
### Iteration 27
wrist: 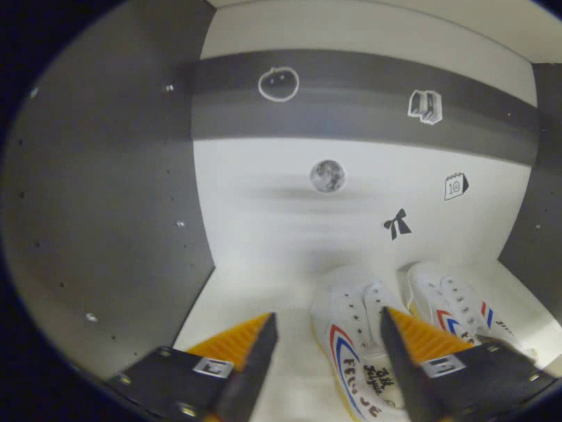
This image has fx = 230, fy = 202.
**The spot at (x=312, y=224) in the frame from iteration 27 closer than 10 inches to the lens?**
yes

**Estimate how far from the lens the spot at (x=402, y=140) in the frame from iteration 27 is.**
6.2 inches


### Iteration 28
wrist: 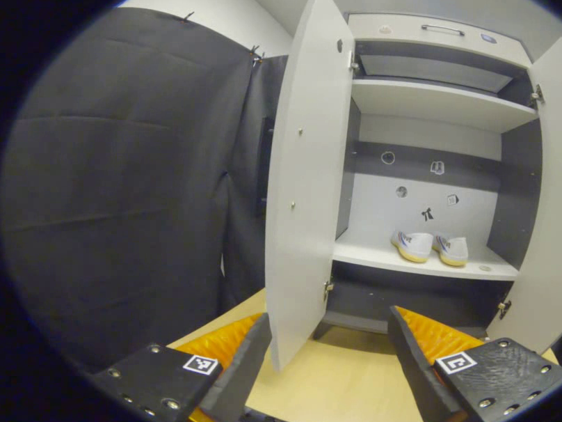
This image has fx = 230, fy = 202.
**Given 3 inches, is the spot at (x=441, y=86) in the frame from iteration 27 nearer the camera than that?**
no

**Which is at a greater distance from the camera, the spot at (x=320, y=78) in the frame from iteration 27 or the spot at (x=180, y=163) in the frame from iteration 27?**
the spot at (x=180, y=163) in the frame from iteration 27

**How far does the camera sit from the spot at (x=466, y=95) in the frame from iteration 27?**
4.9 inches

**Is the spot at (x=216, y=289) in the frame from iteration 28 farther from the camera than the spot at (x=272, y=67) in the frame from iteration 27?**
yes

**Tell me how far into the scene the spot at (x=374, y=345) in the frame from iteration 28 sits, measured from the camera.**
22.1 inches

